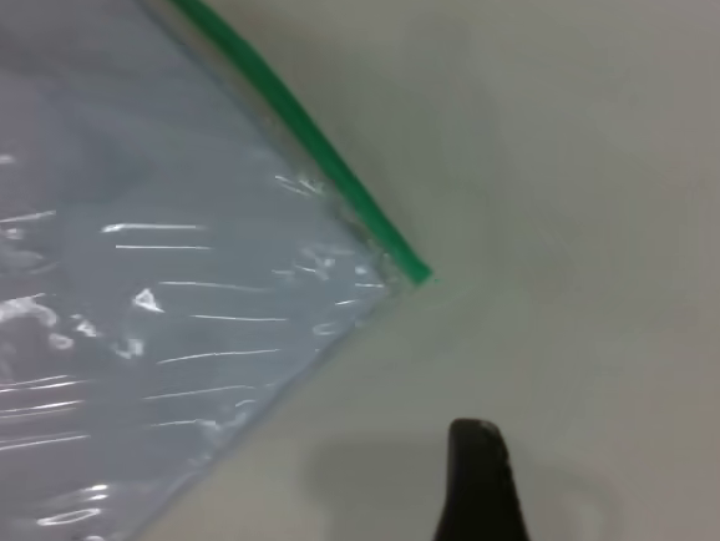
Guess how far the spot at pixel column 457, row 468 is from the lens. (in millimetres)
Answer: The estimated depth of the spot at pixel column 457, row 468 from the camera is 108 millimetres.
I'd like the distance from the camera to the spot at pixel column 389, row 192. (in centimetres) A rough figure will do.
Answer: Looking through the camera, the spot at pixel column 389, row 192 is about 37 centimetres away.
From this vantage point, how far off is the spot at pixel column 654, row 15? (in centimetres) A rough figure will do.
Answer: From where the picture was taken, the spot at pixel column 654, row 15 is about 41 centimetres away.
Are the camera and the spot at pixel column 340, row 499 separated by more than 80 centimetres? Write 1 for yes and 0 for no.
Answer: 0
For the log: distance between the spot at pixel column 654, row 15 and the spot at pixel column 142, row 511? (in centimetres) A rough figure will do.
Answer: Between the spot at pixel column 654, row 15 and the spot at pixel column 142, row 511, the distance is 36 centimetres.
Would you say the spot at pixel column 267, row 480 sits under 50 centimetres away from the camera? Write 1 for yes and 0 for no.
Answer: 1
